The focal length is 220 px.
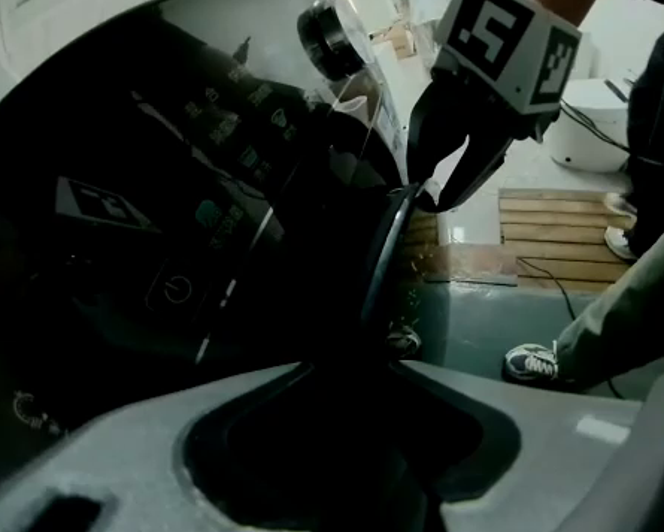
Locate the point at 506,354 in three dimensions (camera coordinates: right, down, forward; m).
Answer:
(0.513, 0.275, 0.541)

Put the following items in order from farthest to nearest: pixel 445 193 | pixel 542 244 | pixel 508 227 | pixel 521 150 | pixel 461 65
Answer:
pixel 521 150 → pixel 508 227 → pixel 542 244 → pixel 445 193 → pixel 461 65

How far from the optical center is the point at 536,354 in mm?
488

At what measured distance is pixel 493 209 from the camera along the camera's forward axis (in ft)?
3.53

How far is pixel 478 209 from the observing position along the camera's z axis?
3.709 ft

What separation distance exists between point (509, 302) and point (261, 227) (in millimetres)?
835

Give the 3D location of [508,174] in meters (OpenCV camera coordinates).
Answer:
(1.114, -0.579, 1.122)

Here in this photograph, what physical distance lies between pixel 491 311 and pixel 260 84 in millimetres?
831

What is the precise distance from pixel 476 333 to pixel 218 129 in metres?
0.81

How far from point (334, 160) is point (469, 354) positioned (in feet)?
2.43

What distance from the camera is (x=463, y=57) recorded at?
0.11 metres

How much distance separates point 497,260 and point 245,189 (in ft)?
3.06

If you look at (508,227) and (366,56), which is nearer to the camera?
(366,56)

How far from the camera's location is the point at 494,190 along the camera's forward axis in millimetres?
1124

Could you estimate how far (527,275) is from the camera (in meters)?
0.81

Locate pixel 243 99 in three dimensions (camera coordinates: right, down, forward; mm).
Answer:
(-36, -65, 74)

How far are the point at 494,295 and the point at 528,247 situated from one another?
470mm

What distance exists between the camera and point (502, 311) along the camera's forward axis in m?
0.63

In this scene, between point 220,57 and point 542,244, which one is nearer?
point 220,57

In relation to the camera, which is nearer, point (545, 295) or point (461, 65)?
point (461, 65)

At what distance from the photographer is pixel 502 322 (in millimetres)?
612

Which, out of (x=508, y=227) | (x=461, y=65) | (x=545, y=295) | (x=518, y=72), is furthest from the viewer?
(x=508, y=227)

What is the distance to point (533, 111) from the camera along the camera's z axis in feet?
0.31
